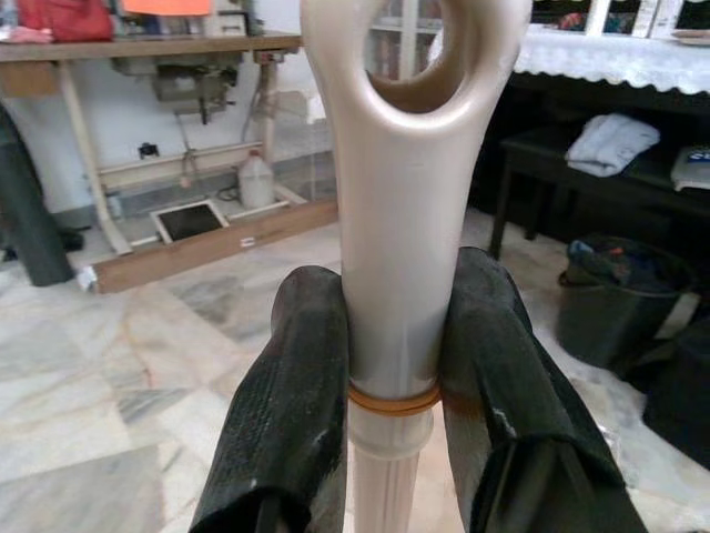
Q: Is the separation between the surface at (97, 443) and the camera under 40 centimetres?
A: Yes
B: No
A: B
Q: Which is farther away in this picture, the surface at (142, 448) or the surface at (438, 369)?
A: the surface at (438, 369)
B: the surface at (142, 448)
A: B
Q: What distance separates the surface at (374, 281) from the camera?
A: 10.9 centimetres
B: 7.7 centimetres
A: B
